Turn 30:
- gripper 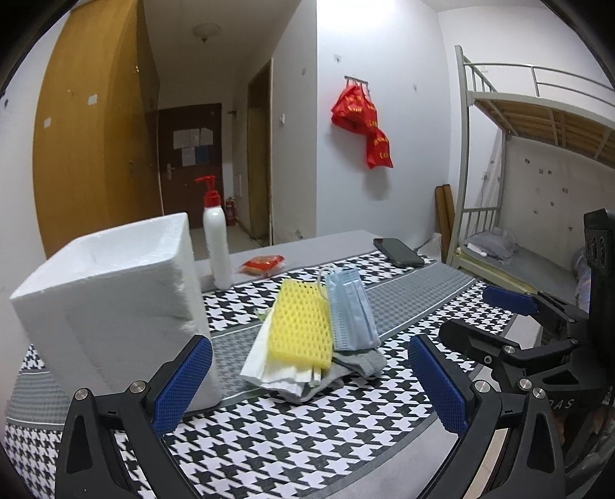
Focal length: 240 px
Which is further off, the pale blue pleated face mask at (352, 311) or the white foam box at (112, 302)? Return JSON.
{"estimate": "pale blue pleated face mask"}
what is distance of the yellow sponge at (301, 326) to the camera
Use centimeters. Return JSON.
{"estimate_cm": 23.9}
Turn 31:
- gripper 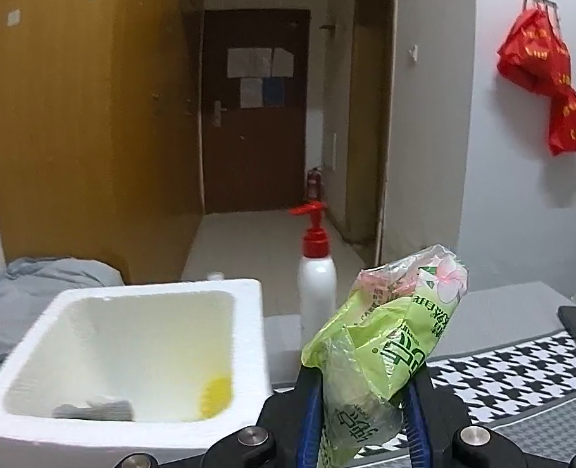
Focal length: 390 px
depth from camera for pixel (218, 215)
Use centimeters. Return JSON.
{"estimate_cm": 390.4}
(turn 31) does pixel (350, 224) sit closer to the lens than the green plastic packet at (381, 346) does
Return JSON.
{"estimate": false}
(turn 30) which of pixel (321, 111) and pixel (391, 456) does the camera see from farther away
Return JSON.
{"estimate": "pixel (321, 111)"}
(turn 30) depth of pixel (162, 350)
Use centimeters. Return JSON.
{"estimate_cm": 14.9}
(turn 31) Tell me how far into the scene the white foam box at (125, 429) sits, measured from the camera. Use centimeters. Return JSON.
{"estimate_cm": 15.5}
